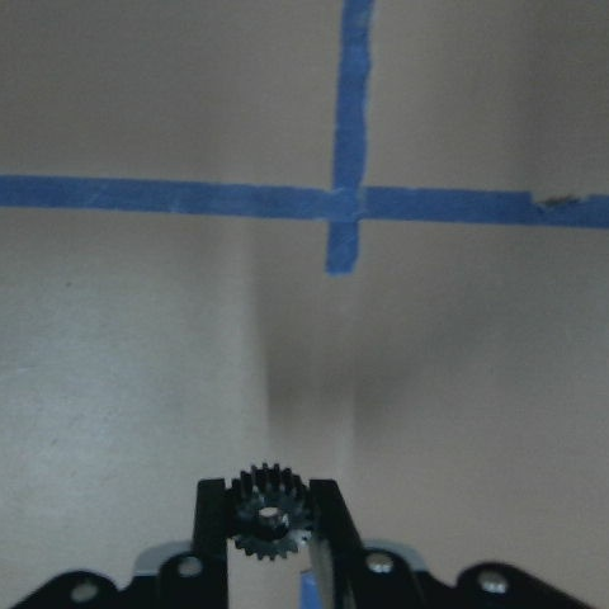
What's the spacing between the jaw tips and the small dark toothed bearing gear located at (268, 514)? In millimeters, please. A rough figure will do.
11
